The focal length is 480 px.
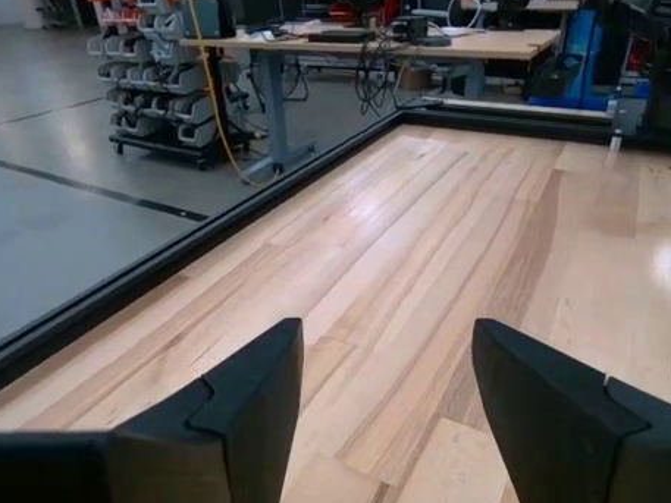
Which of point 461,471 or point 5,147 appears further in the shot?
point 5,147

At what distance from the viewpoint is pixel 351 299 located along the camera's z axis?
36.1cm

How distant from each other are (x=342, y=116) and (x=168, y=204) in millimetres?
1746

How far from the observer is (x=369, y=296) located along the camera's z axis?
362 mm

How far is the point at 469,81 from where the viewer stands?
2.420 metres

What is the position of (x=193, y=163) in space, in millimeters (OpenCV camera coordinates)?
(-919, -568, 3102)

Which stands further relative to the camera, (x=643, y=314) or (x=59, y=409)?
(x=643, y=314)

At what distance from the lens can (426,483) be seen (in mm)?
226

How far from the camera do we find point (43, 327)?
32.4cm

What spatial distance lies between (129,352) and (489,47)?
2153 millimetres

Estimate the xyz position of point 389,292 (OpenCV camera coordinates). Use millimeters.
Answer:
(42, 32, 367)

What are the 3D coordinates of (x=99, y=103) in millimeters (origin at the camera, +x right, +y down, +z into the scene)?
(-2204, -1382, 4490)

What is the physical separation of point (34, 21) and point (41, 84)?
1.790m

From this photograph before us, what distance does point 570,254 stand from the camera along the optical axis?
0.401 metres

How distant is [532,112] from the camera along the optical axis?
727 mm

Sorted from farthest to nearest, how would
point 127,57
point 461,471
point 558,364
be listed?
point 127,57 > point 461,471 > point 558,364

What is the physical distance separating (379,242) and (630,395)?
14.62 inches

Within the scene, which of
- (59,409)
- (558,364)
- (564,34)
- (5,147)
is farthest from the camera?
(5,147)

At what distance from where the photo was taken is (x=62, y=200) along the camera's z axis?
2642 millimetres

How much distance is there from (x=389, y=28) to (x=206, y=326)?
7.633 ft

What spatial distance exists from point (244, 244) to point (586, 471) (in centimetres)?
40.2

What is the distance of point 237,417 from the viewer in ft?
0.211

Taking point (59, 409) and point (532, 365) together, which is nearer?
point (532, 365)
